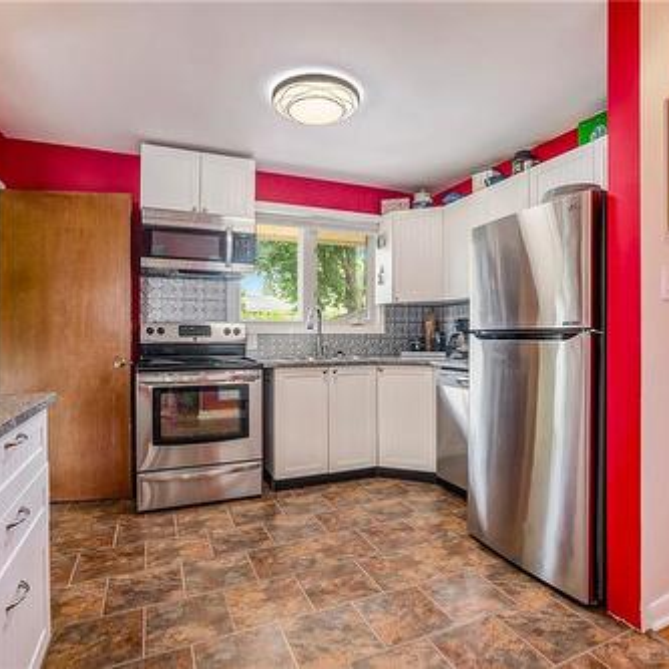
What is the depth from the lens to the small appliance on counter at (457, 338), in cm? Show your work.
Edge pixels: (457, 318), (455, 359)
Actual size across the view ≈ 34.4 cm
Size in the image = √((457 - 455)² + (359 - 318)²) = 41 px
Focal length ≈ 480 px
Distance = focal length × actual size / size in the image = 480 × 34.4 / 41 = 402.7 cm
